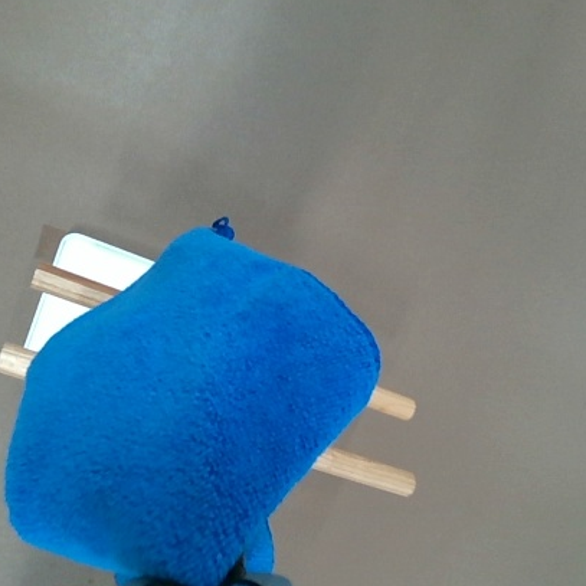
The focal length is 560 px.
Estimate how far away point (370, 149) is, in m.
0.427
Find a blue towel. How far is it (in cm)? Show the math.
Location: (186, 400)
Edges: (93, 566), (271, 258)
Apparent size = sqrt((271 - 93)**2 + (566 - 258)**2) = 356 px
Physical size ~ 10.9 cm
Distance from the camera = focal length * physical size / apparent size = 560 * 10.9 / 356 = 17.1 cm
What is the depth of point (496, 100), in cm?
44.6
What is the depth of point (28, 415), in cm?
16.0
